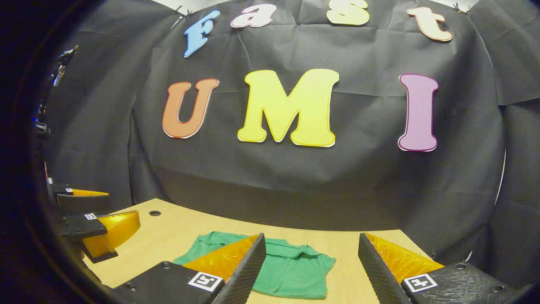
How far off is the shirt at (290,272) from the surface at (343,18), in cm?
About 112 cm, straight-line.
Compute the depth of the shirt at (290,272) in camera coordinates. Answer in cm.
Looks like 39 cm.
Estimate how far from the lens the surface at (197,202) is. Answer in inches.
Depth: 30 in.
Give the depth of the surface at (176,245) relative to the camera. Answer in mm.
The surface at (176,245) sits about 479 mm away.
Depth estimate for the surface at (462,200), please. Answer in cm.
Somewhere near 39 cm.
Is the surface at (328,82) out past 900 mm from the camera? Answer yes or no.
No
